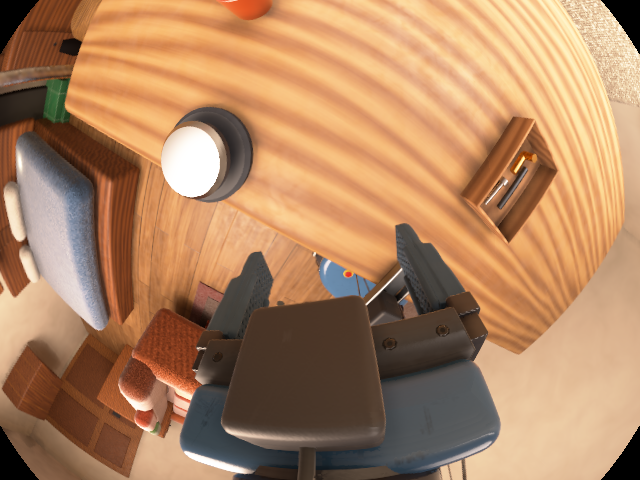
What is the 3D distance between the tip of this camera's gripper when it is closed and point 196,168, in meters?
0.217

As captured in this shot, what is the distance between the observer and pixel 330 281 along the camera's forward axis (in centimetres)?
106.3

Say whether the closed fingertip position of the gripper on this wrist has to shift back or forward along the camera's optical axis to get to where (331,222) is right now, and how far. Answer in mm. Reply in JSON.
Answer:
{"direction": "forward", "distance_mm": 193}

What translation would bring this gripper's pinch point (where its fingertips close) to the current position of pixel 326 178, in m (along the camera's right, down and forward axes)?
(0.002, -0.100, 0.158)

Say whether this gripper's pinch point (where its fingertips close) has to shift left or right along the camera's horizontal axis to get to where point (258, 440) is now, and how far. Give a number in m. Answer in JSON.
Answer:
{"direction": "left", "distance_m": 0.019}

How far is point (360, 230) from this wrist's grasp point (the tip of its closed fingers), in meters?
0.209

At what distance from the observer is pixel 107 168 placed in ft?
2.675

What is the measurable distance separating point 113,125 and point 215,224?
39.52 inches

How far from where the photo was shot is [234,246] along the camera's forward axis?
1.293 m

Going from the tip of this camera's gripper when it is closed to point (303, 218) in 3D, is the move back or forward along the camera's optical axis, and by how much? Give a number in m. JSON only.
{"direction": "forward", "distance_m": 0.190}

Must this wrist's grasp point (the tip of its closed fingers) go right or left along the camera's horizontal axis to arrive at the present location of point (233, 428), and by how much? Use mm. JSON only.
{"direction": "left", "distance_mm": 24}

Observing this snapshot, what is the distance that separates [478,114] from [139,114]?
56.2 centimetres

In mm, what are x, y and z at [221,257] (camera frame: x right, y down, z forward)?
(-634, 113, 1336)

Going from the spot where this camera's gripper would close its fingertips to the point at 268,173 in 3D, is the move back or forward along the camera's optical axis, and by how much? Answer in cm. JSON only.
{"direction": "forward", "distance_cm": 15.5}

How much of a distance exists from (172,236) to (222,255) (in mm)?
389

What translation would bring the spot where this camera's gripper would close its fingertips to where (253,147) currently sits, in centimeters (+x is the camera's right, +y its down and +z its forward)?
(-10.3, -14.4, 13.5)

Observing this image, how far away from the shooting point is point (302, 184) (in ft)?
1.053

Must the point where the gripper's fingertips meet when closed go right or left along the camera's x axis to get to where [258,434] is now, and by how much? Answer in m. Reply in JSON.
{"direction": "left", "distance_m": 0.018}

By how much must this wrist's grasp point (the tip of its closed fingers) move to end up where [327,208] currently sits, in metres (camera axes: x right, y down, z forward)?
(0.004, -0.059, 0.181)

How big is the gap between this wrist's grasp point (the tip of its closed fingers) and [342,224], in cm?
19.9
